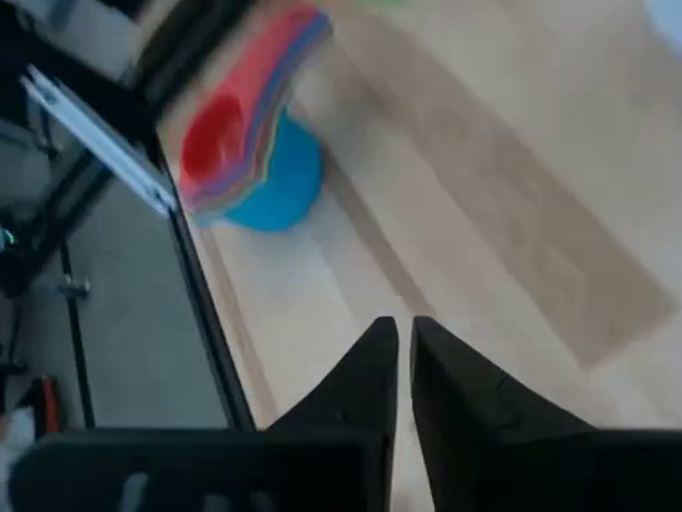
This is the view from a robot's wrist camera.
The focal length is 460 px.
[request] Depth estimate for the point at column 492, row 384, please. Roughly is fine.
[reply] Estimated at 7 centimetres.
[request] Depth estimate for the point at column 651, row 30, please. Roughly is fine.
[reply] Estimated at 21 centimetres.
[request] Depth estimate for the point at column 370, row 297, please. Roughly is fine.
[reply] Estimated at 27 centimetres.
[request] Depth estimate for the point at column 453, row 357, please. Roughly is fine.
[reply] Estimated at 8 centimetres.
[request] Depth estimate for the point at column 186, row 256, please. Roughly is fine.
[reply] Estimated at 39 centimetres.
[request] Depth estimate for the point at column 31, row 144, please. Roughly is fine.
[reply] Estimated at 281 centimetres.
